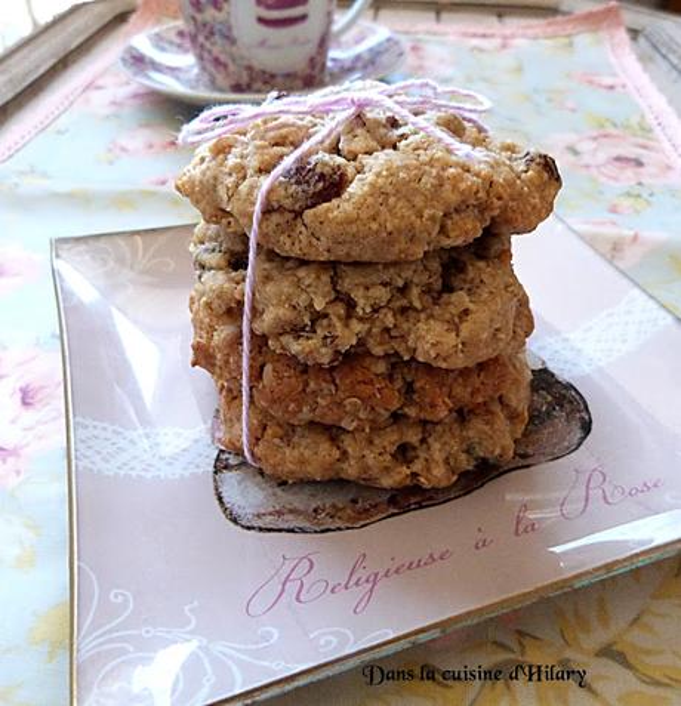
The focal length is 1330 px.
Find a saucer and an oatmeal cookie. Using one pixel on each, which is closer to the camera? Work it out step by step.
Saucer: at (194, 85), depth: about 54.2 cm
Oatmeal cookie: at (372, 188), depth: about 29.3 cm
Compare the depths: 29.3 < 54.2
Closer to the camera: oatmeal cookie
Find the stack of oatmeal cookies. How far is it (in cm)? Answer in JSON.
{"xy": [367, 296], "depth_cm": 30.0}
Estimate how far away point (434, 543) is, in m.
0.30
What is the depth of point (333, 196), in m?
0.29
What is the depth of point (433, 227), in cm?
29.3
